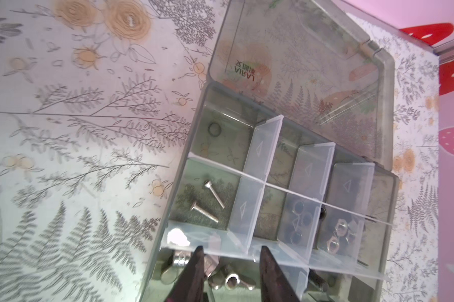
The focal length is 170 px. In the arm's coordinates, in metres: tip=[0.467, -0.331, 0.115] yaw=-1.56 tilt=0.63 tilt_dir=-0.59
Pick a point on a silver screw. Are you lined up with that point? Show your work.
Silver screw: pixel (207, 185)
Spot straight below the gripper: (201, 209)
Offset right in the picture ≈ 0.007 m
Offset up in the picture ≈ 0.024 m
Picture right, in the arm's axes = (cos(yaw), sin(yaw)) = (cos(-1.56), sin(-1.56)) = (0.011, -1.000)
Picture up, in the arm's axes = (-sin(yaw), cos(yaw)) = (1.000, 0.011)
Move = offset right · picture right + offset up · picture up = 0.007 · (0.011, -1.000) + 0.024 · (1.000, 0.011) = (0.024, -0.007) m
New position = tip + move = (0.467, -0.331) + (0.024, -0.007) = (0.491, -0.338) m
Distance to move = √(0.024² + (-0.007)²) = 0.025 m
Lined up (within 0.02 m)? 0.025 ≥ 0.02, so no
